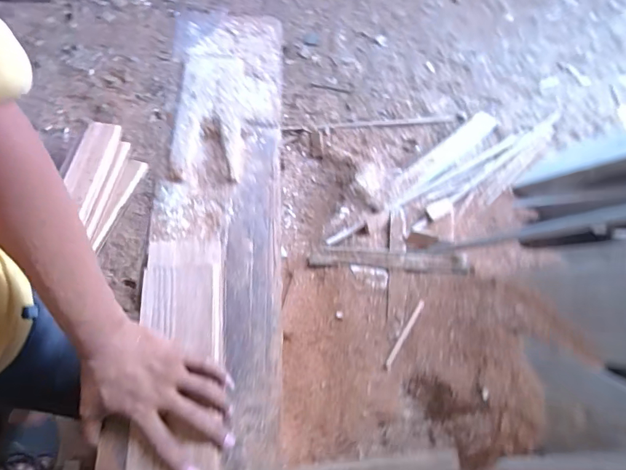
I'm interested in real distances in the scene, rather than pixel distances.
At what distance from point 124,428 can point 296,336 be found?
618 mm

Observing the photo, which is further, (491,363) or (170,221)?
(491,363)

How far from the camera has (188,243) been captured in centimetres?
59.0

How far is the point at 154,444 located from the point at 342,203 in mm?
938

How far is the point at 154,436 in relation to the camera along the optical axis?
0.45 meters

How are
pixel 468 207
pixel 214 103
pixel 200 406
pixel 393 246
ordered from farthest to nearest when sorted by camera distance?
1. pixel 468 207
2. pixel 393 246
3. pixel 214 103
4. pixel 200 406

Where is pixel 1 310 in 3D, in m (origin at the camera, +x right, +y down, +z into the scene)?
(-0.338, 0.082, 0.448)

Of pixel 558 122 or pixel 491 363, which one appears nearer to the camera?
pixel 491 363

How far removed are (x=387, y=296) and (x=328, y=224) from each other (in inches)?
11.50

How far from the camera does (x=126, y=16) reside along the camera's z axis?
171.5 cm

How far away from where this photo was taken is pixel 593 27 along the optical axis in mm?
1833

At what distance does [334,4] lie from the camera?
1792mm

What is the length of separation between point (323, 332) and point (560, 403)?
0.52 metres

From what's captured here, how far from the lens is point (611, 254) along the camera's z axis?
856mm

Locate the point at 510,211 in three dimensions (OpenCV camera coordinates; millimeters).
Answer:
(587, -68, 1224)

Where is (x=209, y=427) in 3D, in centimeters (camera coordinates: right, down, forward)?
(-11.7, 21.8, 46.6)

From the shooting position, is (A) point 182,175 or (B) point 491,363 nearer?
(A) point 182,175

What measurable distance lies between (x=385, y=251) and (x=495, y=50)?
112.2cm

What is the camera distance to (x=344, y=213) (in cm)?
124.4

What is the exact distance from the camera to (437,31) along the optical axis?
1.76 meters

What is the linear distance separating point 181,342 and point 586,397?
2.400 ft

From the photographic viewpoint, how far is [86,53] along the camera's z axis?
1623 mm

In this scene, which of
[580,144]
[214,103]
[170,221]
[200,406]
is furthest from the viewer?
[580,144]
